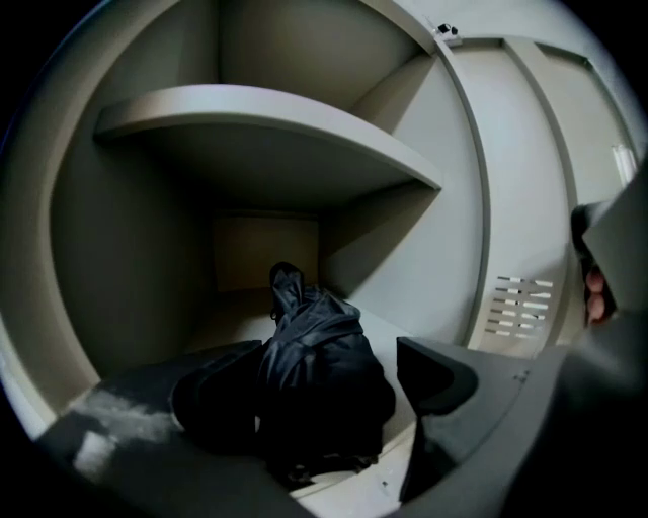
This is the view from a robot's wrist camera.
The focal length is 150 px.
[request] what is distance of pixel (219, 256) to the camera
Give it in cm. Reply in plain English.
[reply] Estimated at 32.2 centimeters.
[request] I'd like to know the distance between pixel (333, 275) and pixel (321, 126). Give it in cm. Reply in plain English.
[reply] ~31.2 centimeters
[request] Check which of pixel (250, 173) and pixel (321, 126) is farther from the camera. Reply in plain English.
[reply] Pixel (250, 173) is deeper.
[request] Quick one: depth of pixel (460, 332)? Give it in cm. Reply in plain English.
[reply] That's 12.4 centimeters.
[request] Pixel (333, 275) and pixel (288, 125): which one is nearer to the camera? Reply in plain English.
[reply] Should be pixel (288, 125).
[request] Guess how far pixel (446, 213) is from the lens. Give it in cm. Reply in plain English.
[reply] 14.0 centimeters from the camera.
